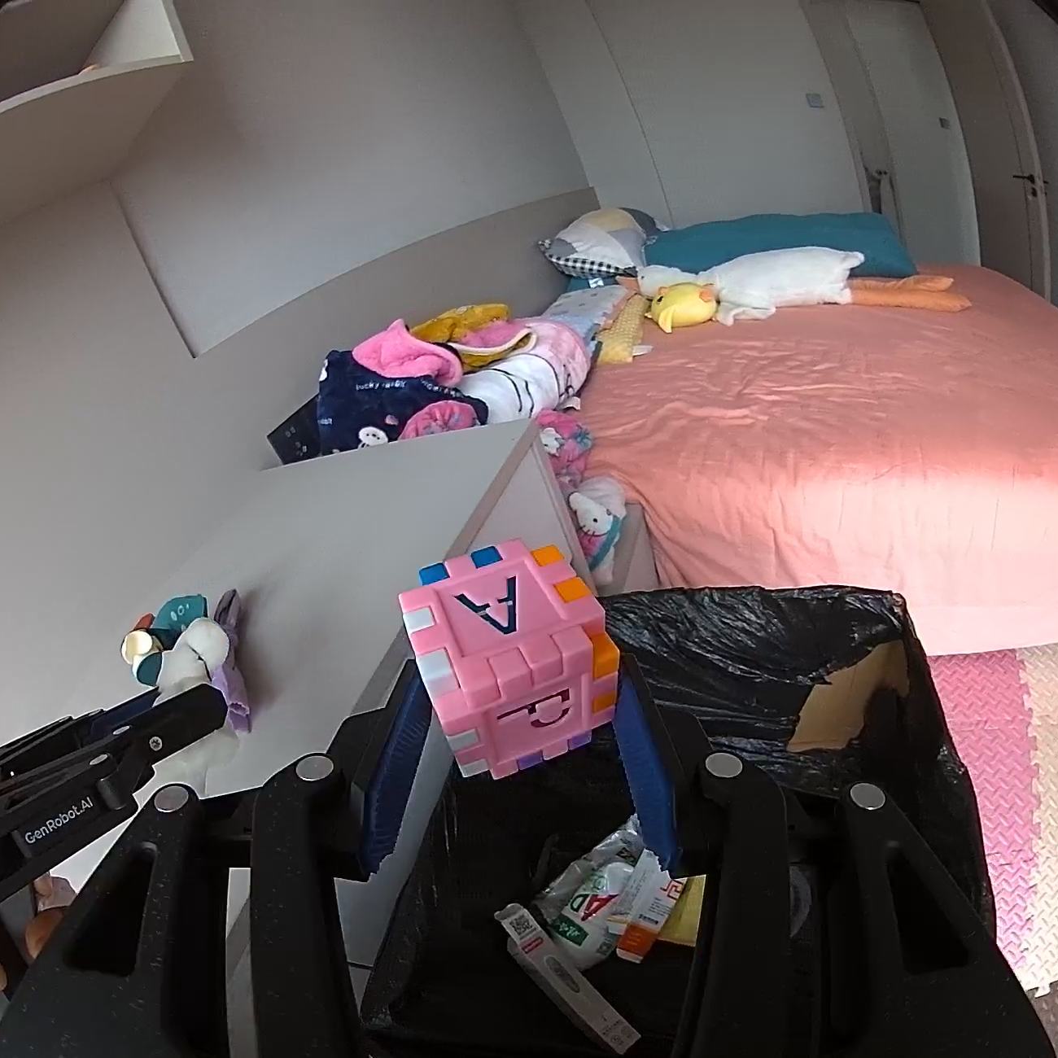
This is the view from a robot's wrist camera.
which way does the salmon cover @ (887, 456) need to move to get to the yellow plush? left or right?
Left.

right or left: where does the pink foam cube @ (513, 660) have to go to get to the salmon cover @ (887, 456)?
Right.

which way would the white plush goose have to go, left or right, to be in the middle of the frame horizontally?
Left.

In the photo, compared with the white plush goose, is the pink foam cube @ (513, 660) down or up?
Down.

Would carrying the pink foam cube @ (513, 660) to the yellow plush move it farther from the camera or closer to the camera?
Farther.

